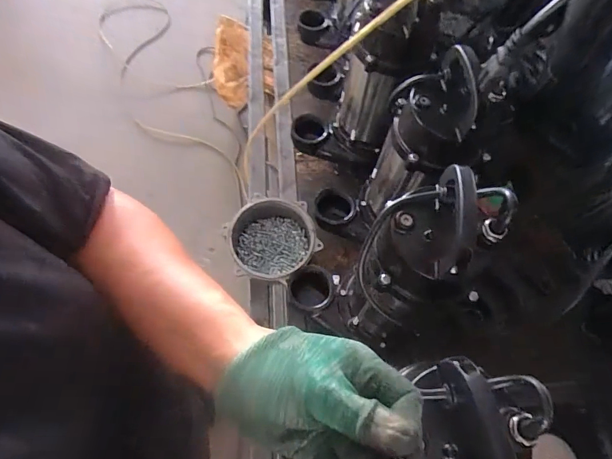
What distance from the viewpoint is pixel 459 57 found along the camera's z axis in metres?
0.463

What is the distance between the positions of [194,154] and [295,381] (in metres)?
1.989

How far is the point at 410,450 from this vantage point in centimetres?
22.5

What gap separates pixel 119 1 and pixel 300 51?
199.3 cm

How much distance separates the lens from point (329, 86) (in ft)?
2.737

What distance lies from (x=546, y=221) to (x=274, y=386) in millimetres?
648

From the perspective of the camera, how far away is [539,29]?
0.561 metres

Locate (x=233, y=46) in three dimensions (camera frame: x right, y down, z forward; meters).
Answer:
(-0.326, -0.824, 1.762)

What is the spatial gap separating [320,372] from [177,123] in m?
2.009

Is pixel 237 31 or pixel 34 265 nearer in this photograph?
pixel 34 265

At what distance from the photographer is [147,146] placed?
7.136 ft

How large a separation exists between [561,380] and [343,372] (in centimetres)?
60.7

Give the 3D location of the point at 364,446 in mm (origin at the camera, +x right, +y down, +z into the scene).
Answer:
(35, 130, 234)

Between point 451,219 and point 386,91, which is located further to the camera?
point 386,91

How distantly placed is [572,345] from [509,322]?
0.330ft

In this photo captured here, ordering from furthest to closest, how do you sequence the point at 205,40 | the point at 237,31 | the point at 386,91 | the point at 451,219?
the point at 205,40 → the point at 237,31 → the point at 386,91 → the point at 451,219

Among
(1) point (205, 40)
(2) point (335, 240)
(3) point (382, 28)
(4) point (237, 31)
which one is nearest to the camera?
(3) point (382, 28)

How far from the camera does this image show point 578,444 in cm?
63.4

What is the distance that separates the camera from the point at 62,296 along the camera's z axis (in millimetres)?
255

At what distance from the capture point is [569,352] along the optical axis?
2.201 ft

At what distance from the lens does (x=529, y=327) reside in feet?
2.338

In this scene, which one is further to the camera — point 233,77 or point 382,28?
point 233,77

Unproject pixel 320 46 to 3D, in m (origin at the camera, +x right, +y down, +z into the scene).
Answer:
(0.035, -0.433, 0.925)
